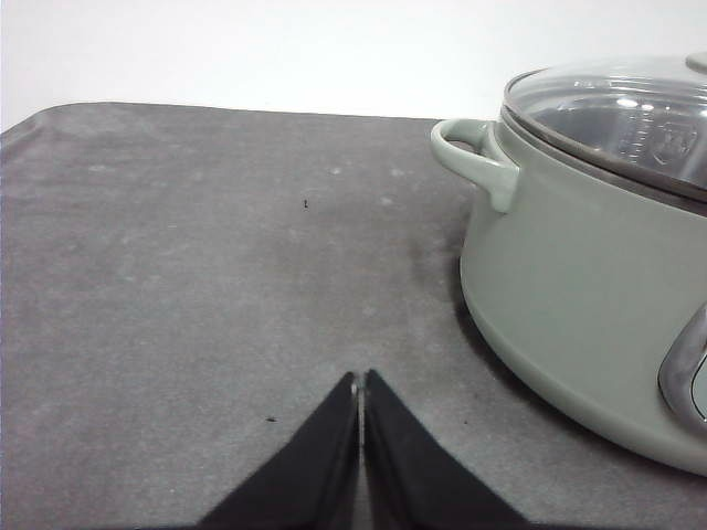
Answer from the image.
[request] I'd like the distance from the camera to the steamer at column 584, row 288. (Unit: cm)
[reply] 21.5cm
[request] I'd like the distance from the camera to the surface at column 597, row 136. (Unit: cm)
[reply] 34.7cm
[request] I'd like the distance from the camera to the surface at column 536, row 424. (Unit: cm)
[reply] 26.6cm
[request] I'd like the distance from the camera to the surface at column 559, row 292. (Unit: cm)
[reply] 22.6cm
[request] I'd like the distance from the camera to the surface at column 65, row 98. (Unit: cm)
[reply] 68.4cm
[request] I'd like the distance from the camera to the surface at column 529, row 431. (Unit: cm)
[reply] 26.2cm
